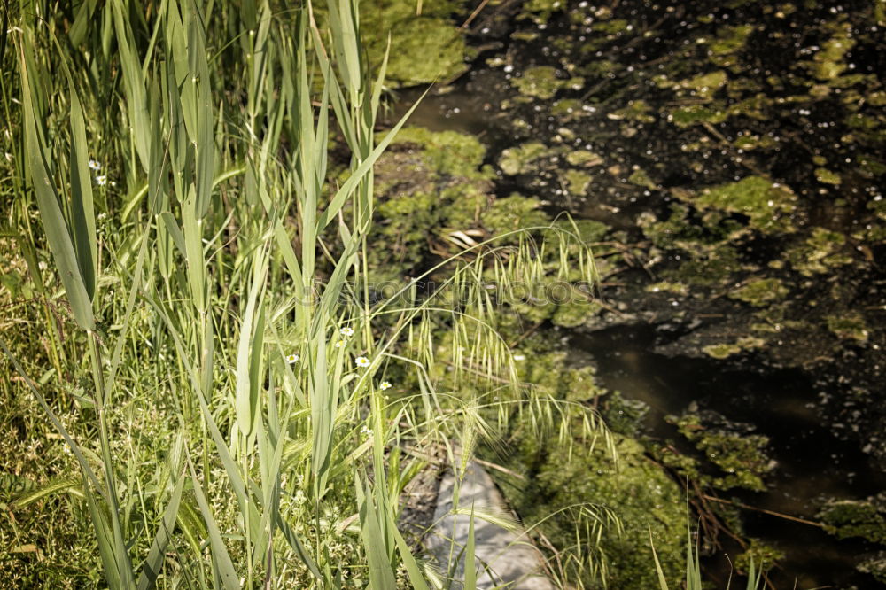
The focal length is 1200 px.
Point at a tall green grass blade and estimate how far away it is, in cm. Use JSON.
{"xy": [53, 213], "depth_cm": 142.3}
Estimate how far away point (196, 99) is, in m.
1.61
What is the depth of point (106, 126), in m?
1.97
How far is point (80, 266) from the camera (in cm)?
147.1
